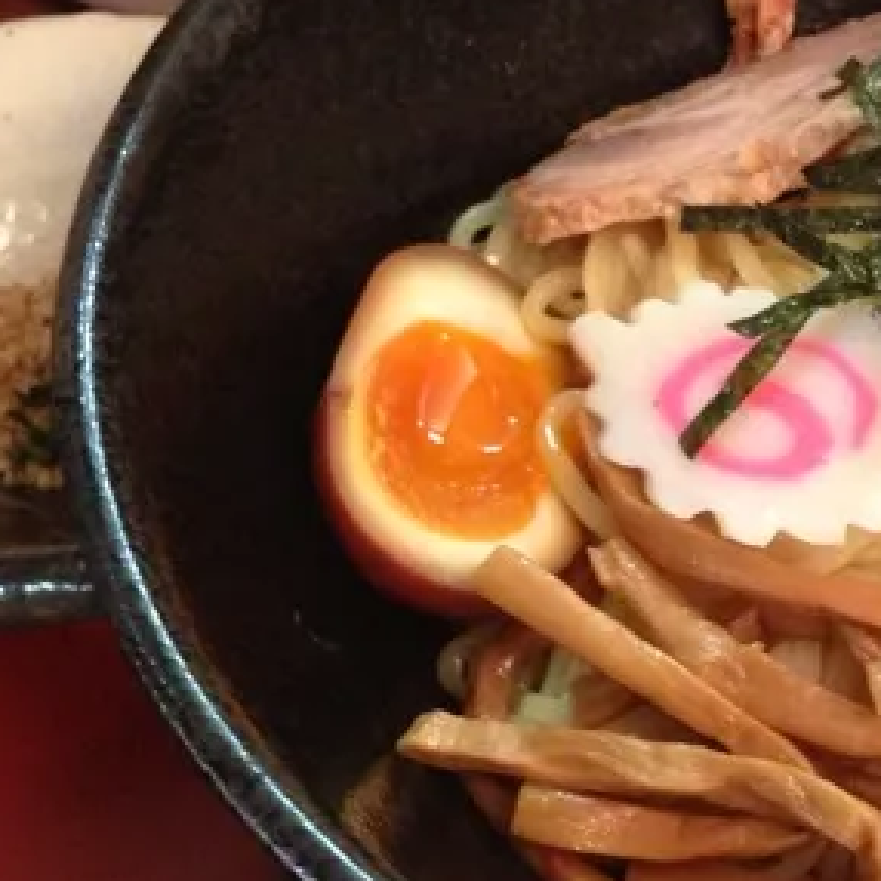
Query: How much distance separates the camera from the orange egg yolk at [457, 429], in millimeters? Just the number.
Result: 442
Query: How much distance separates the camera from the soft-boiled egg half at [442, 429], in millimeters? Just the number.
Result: 440
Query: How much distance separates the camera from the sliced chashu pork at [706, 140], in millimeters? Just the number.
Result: 464
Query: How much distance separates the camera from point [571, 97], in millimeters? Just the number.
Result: 486
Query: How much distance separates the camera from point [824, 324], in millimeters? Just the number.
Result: 448
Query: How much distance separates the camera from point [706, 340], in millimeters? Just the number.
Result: 447
